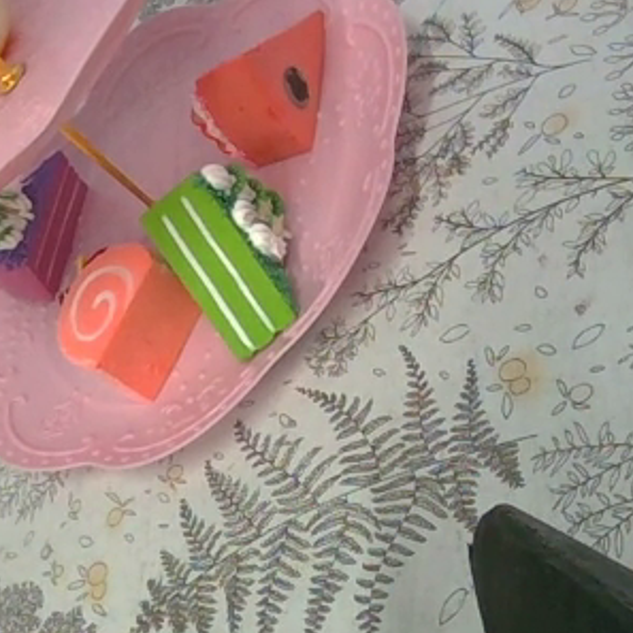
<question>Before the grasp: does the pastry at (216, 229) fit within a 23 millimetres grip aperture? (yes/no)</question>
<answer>no</answer>
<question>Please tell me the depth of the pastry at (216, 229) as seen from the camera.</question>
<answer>~347 millimetres</answer>
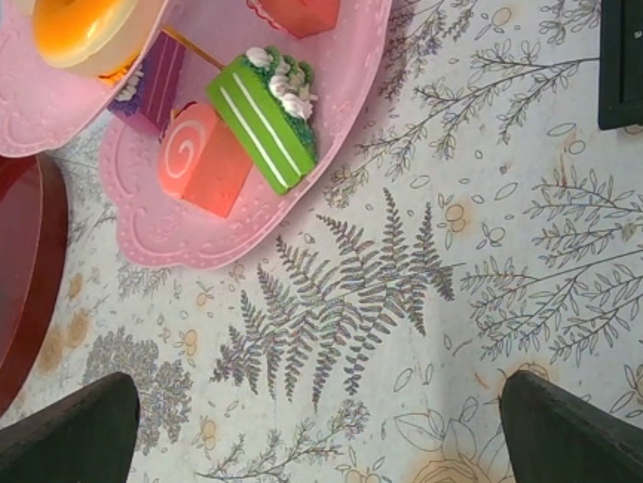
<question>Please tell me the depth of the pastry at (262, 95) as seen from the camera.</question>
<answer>~333 millimetres</answer>
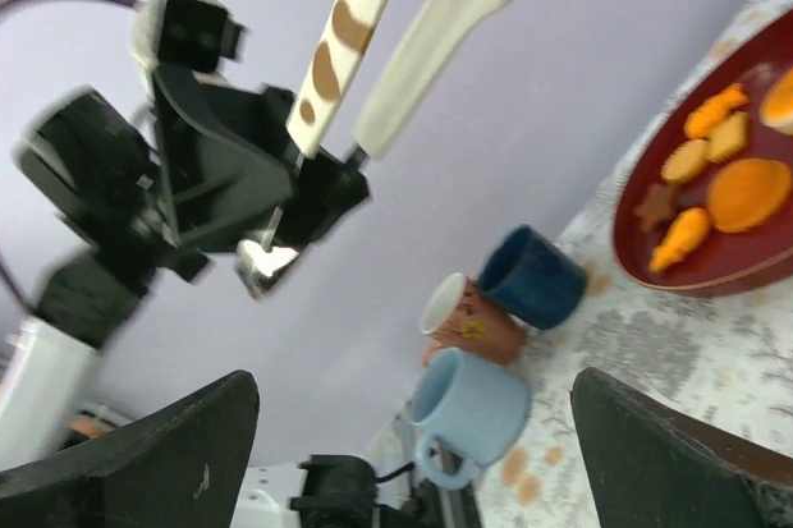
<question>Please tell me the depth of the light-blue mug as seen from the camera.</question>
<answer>~529 millimetres</answer>
